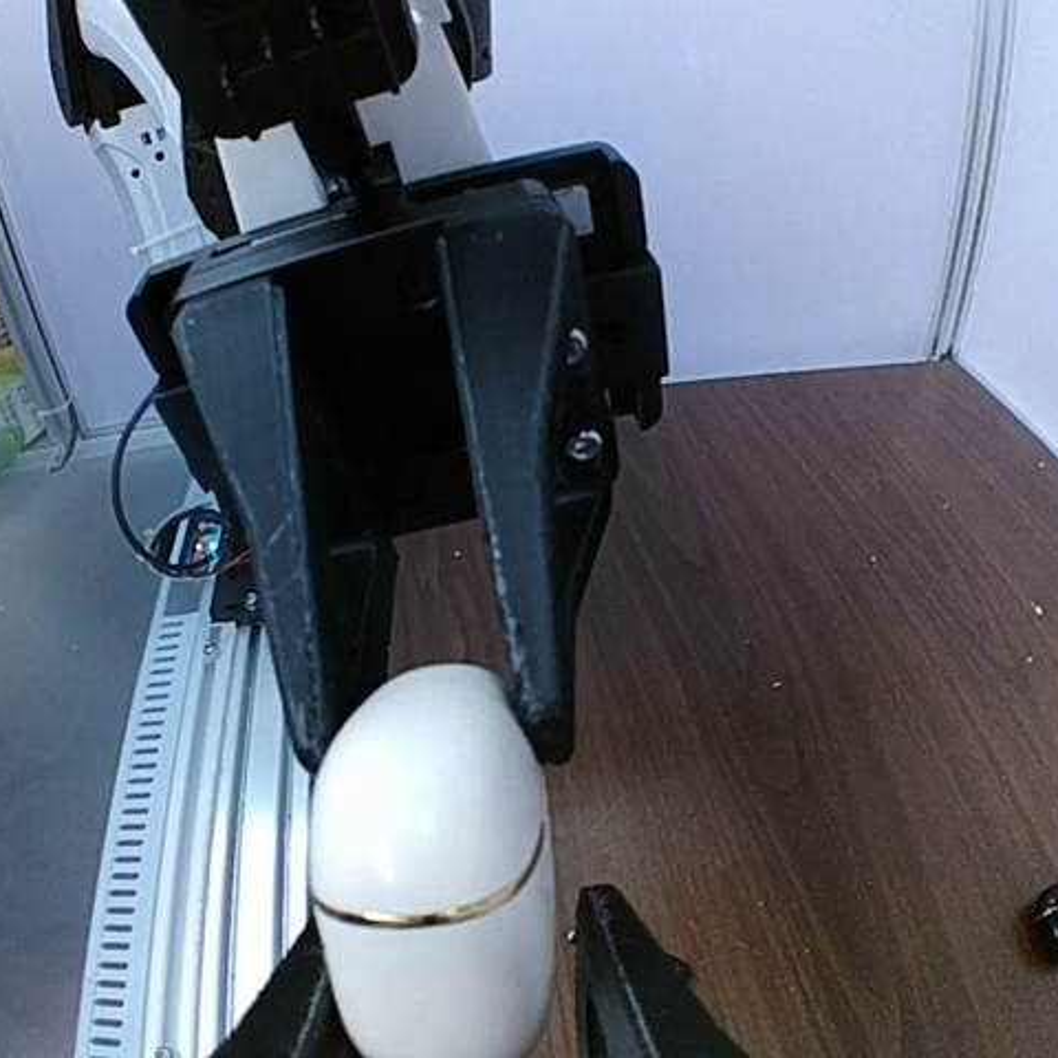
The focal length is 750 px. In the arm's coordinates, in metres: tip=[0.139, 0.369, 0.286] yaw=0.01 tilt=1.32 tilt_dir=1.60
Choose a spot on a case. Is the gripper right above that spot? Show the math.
Case: at (430, 862)
Spot straight below the gripper: (472, 924)
Offset right in the image ~ -0.002 m
Offset up in the image ~ -0.006 m (measured parallel to the ground, though from here the point appears above the landing spot)
Image right, in the arm's axes = (cos(yaw), sin(yaw)) = (cos(0.01), sin(0.01)) = (1.000, 0.010)
Image up, in the arm's axes = (-sin(yaw), cos(yaw)) = (-0.010, 1.000)
Move = offset right * image right + offset up * image up = -0.002 * (1.000, 0.010) + (-0.006) * (-0.010, 1.000) = (-0.002, -0.006) m
Target = tip + move = (0.139, 0.369) + (-0.002, -0.006) = (0.137, 0.363) m
Distance to move = sqrt((-0.002)**2 + (-0.006)**2) = 0.006 m
Lined up (within 0.02 m)? 0.006 < 0.02, so yes
